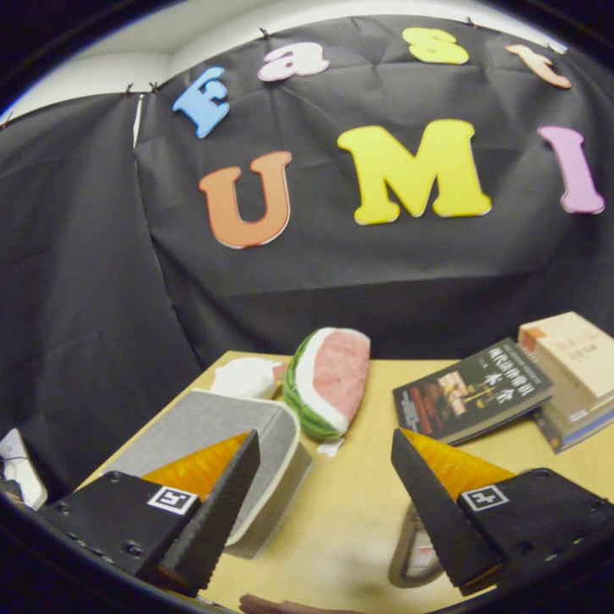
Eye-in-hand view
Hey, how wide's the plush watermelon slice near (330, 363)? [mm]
Approximately 145 millimeters
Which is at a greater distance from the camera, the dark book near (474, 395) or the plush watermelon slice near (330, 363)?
The plush watermelon slice
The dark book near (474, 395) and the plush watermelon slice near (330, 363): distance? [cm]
Approximately 26.2 centimeters
